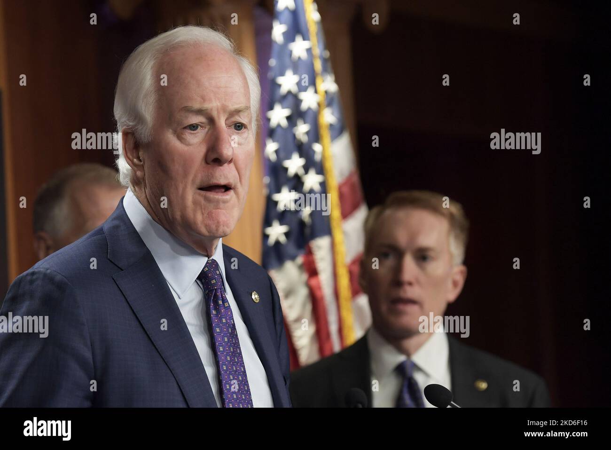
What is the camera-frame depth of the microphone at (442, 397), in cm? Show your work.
Edges: (423, 389), (461, 406)
Physical span parallel to the image plane ≈ 11.2 cm
Apparent span = √((461 - 423)² + (406 - 389)²) = 42 px
Focal length ≈ 740 px
Distance from the camera = focal length · physical span / apparent span = 740 · 11.2 / 42 = 197.3 cm
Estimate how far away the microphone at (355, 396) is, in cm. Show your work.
Edges: (345, 398), (367, 398)
Physical span parallel to the image plane ≈ 6.3 cm
Apparent span = 367 - 345 = 22 px
Distance from the camera = focal length · physical span / apparent span = 740 · 6.3 / 22 = 211.9 cm
